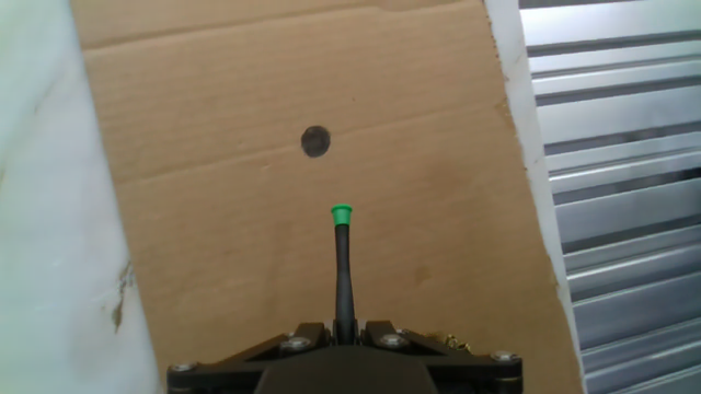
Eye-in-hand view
<question>Say the depth of the surface at (601, 322).
a. 241mm
b. 144mm
c. 403mm
d. 673mm</question>
<answer>c</answer>
<question>how far away is the surface at (647, 347) from the camera in this shot
a. 411mm
b. 586mm</question>
<answer>a</answer>
<question>What's the camera's distance to the surface at (573, 158)?
a. 202mm
b. 817mm
c. 406mm</question>
<answer>c</answer>
<question>I want to know how far the surface at (582, 339) is from the camera.
a. 96mm
b. 47mm
c. 397mm
d. 195mm</question>
<answer>c</answer>
